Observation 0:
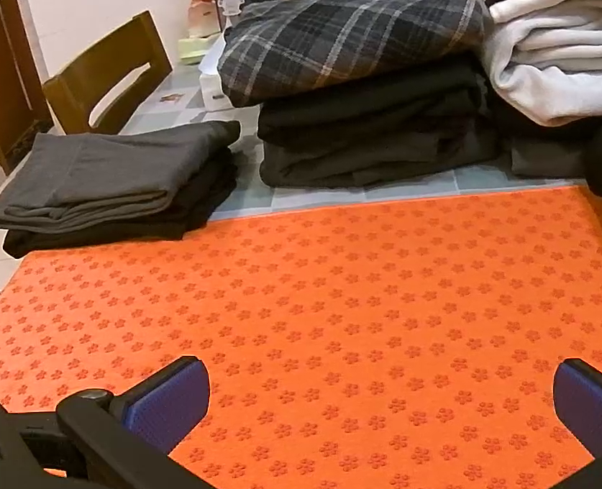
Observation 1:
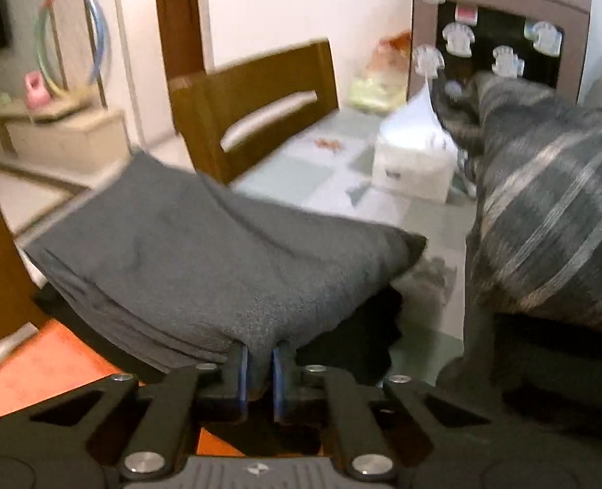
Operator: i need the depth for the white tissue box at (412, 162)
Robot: 41 centimeters
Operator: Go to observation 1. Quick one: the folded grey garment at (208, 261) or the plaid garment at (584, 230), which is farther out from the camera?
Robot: the folded grey garment
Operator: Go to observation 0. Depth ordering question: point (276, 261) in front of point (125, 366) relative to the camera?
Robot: no
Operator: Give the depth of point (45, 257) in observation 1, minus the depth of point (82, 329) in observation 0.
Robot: -19 centimeters
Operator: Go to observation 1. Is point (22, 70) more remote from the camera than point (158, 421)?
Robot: yes
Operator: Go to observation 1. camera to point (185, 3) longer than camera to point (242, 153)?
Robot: yes
